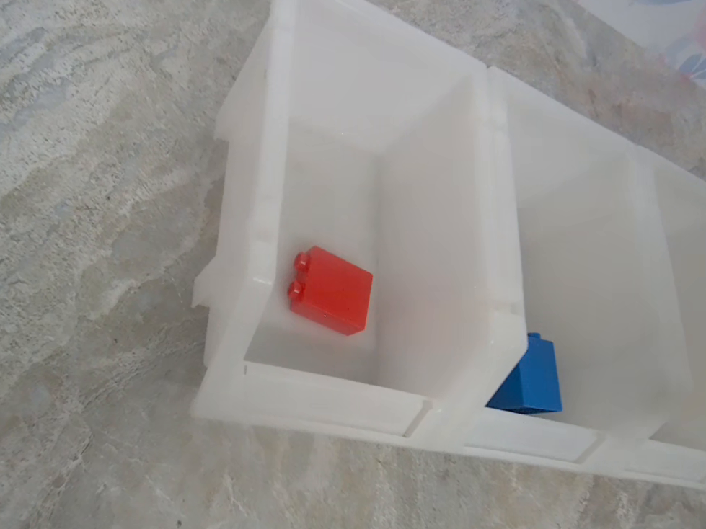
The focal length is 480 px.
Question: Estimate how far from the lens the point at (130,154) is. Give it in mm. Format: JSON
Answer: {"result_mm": 233}

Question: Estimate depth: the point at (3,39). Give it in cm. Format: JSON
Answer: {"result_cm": 21.3}

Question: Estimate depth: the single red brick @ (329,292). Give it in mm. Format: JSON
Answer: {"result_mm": 255}

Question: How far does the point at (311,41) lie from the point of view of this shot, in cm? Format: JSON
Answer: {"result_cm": 24.6}

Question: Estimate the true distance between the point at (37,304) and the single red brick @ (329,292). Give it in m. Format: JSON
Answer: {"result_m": 0.139}

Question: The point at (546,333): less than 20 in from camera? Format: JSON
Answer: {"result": true}

